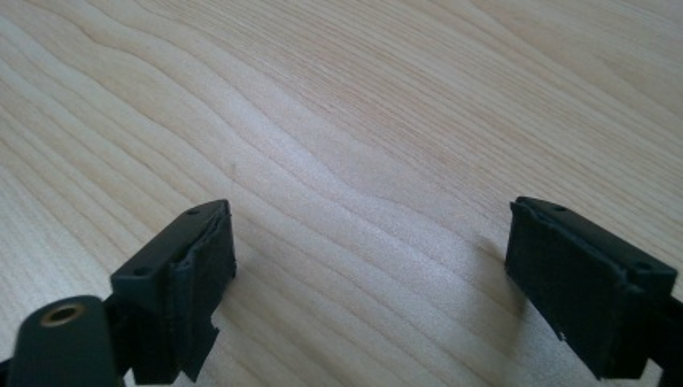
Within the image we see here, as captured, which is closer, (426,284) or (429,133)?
(426,284)

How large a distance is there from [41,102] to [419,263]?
0.152 meters

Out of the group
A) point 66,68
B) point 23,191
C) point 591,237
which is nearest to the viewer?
point 591,237

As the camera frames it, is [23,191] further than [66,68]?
No

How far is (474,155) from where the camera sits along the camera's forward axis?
122 millimetres

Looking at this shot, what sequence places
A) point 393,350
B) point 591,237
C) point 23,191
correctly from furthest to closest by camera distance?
point 23,191 → point 393,350 → point 591,237

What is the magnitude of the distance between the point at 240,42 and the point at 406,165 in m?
0.090

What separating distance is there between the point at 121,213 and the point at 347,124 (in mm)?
81

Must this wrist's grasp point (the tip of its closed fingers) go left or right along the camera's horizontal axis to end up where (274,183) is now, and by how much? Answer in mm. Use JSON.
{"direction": "left", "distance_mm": 31}

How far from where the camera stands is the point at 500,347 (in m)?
0.093

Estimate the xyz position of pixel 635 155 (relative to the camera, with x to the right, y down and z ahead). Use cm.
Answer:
(10.3, -1.3, 12.2)

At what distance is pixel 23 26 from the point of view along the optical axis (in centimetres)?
15.5

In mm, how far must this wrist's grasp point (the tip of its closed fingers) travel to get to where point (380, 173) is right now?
15

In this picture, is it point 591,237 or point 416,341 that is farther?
point 416,341

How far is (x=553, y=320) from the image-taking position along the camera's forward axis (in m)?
0.074

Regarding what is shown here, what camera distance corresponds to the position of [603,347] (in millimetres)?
61

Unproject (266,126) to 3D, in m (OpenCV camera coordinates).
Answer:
(-0.027, -0.024, 0.128)

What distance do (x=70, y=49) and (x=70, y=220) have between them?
84 mm

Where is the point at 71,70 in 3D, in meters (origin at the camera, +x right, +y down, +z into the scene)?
(-0.110, -0.050, 0.142)

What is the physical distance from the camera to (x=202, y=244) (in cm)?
6.9

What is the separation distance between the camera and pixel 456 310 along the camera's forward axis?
9.7cm

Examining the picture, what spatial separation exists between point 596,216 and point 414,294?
2.57 inches

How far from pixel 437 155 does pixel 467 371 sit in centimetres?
6.7

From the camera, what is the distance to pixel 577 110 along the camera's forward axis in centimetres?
13.1

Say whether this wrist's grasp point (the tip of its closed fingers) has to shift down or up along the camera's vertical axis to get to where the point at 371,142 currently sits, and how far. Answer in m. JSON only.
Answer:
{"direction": "up", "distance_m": 0.024}

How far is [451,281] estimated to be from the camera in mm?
101

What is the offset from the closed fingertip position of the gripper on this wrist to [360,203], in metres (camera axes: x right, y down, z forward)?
(-0.003, -0.003, 0.001)
